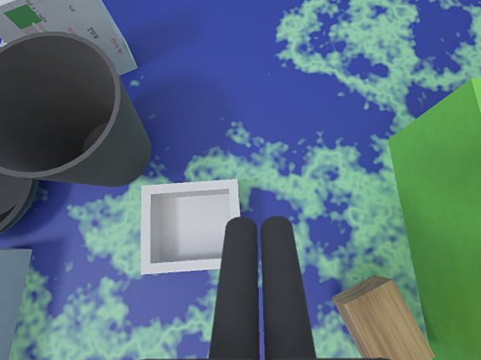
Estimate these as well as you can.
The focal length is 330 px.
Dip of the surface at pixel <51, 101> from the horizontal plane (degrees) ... 83
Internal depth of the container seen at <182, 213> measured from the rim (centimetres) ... 2.8
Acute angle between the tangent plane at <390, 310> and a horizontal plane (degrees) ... 0
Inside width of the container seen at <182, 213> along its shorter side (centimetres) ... 5.1
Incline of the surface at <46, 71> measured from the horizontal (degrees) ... 83
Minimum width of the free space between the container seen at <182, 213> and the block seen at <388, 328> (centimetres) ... 7.6
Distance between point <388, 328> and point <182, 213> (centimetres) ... 17.6
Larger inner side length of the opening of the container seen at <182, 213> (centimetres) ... 6.1
